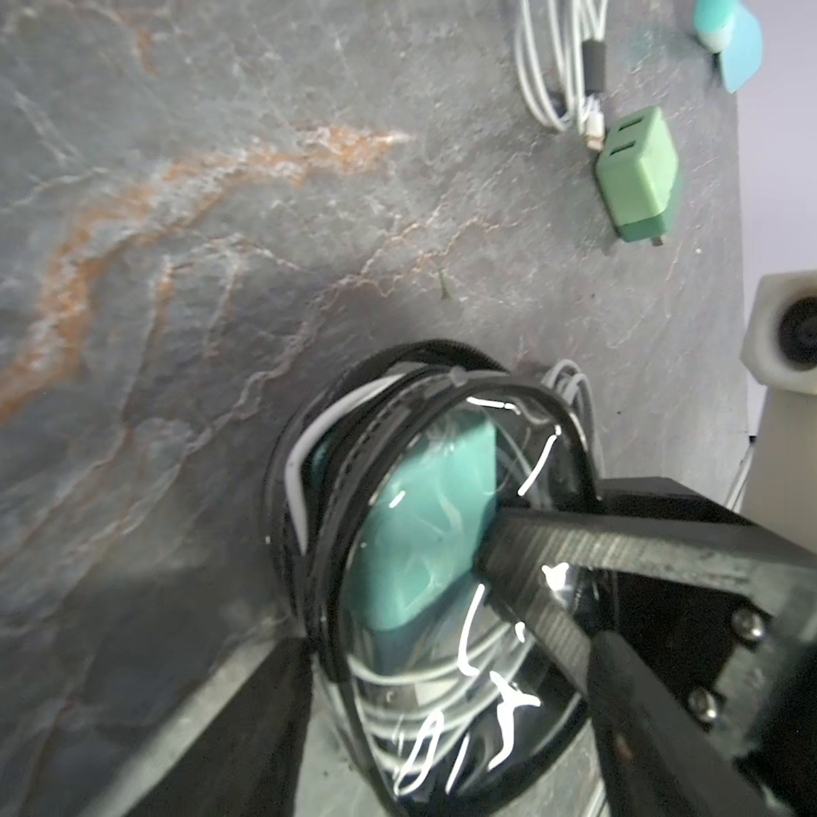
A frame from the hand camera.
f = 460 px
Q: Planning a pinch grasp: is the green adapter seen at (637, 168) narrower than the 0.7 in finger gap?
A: Nope.
